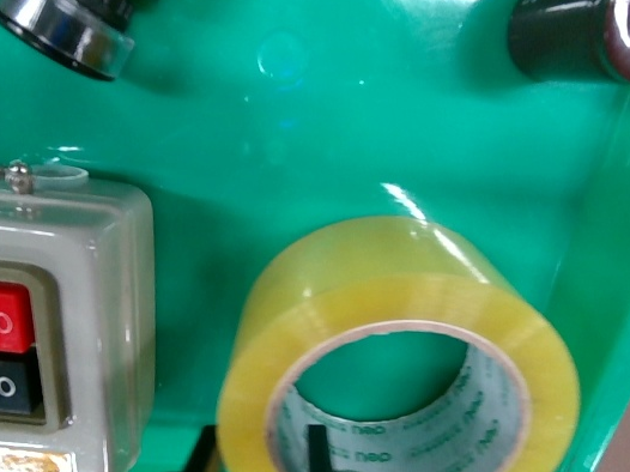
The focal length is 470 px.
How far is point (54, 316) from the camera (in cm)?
11.9
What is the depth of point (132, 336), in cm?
14.5
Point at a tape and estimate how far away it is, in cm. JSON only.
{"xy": [359, 279], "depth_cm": 11.5}
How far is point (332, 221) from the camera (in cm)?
16.4
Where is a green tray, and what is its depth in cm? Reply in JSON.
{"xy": [266, 106], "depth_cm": 14.7}
